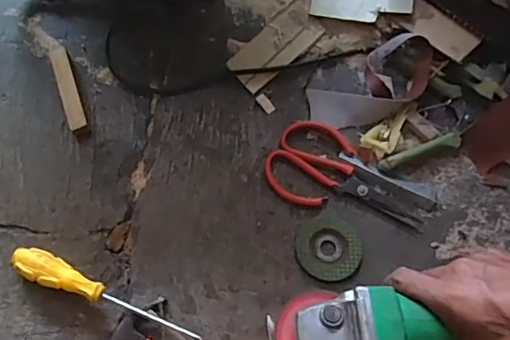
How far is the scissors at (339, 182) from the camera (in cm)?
56.2
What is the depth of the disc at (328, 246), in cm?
54.0
